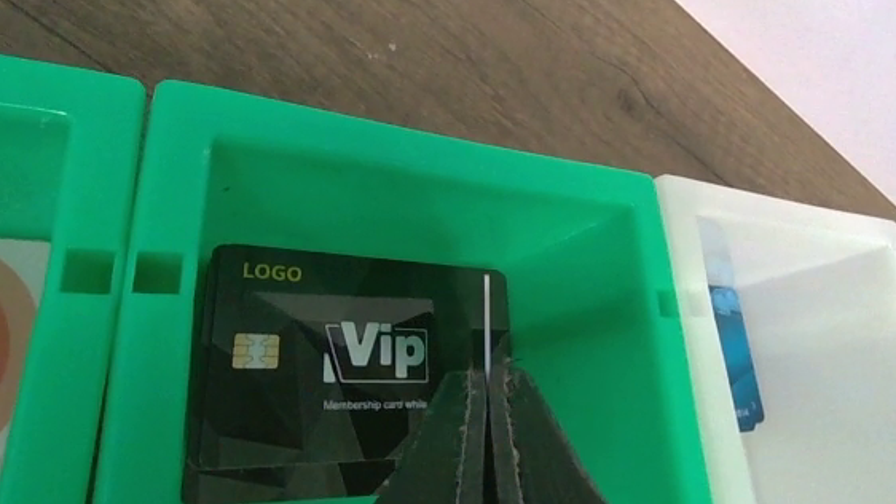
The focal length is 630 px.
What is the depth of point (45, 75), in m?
0.100
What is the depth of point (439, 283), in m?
0.186
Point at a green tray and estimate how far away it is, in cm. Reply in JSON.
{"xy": [55, 131], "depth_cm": 10.3}
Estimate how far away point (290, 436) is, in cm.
15.2
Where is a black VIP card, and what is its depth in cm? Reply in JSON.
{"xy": [324, 351], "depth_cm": 16.2}
